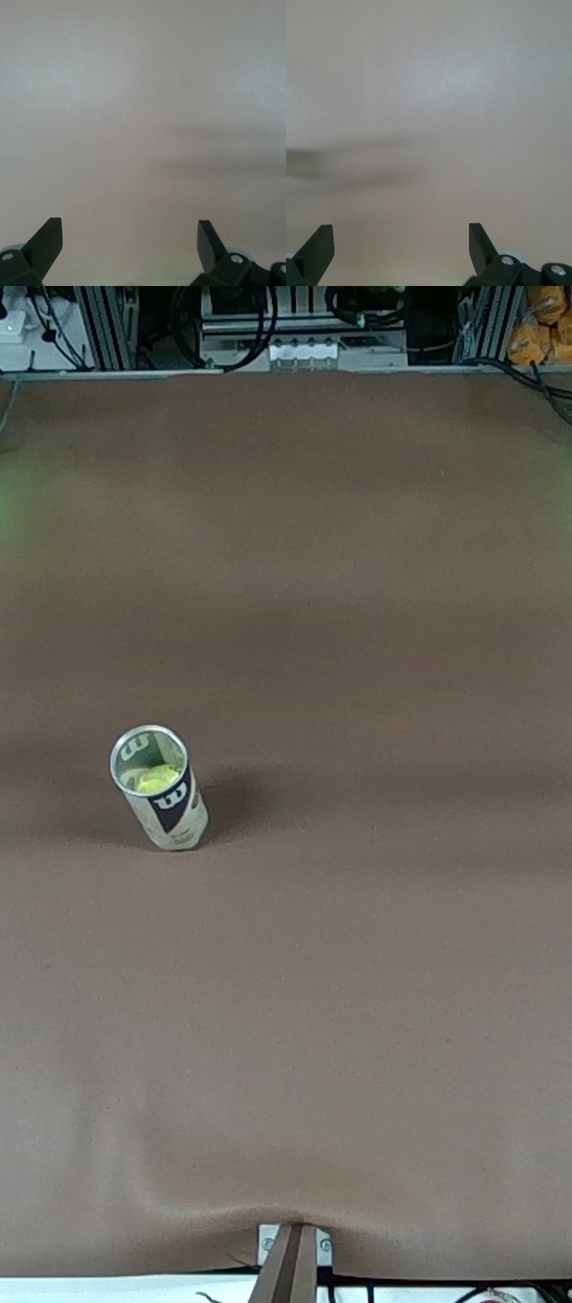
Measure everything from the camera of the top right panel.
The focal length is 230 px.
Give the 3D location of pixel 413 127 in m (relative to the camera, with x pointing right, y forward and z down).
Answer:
(-0.042, 0.606, -0.042)

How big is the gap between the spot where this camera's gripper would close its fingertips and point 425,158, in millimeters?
459

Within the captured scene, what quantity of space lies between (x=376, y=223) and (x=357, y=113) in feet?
1.024

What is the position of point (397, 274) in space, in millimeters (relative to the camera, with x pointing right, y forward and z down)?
(-94, 672, 389)

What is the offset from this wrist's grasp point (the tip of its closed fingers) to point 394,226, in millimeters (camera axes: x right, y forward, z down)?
(-78, 485, 177)

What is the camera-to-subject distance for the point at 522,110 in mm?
615

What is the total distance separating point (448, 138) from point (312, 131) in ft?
1.192

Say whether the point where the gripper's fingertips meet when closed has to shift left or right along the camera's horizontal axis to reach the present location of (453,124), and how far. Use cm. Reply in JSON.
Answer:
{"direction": "right", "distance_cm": 8.2}

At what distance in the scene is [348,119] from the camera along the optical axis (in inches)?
23.34

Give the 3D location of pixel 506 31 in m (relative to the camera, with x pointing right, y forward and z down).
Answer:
(0.193, 0.581, -0.278)

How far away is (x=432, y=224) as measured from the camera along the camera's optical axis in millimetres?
653

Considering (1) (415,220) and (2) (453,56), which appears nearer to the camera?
(2) (453,56)

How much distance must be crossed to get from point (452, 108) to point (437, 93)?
2.10 inches

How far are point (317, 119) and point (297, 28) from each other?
22.9 cm

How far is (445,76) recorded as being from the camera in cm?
59.0

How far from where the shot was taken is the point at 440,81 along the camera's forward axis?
59.1 cm

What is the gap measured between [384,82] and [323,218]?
1.365 ft

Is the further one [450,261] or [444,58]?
[450,261]

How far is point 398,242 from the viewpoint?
0.656 meters

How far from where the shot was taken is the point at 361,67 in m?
0.575

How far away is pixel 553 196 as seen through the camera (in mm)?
659

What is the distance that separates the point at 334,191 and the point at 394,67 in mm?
372

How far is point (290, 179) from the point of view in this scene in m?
0.609

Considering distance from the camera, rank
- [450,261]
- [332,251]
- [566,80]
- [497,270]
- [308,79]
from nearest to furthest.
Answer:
[497,270] → [332,251] → [308,79] → [566,80] → [450,261]

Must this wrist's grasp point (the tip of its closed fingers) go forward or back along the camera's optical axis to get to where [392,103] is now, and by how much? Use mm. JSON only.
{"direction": "forward", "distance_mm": 431}

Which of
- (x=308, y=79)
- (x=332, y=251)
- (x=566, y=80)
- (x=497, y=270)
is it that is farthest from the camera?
(x=566, y=80)

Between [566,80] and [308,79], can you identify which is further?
[566,80]
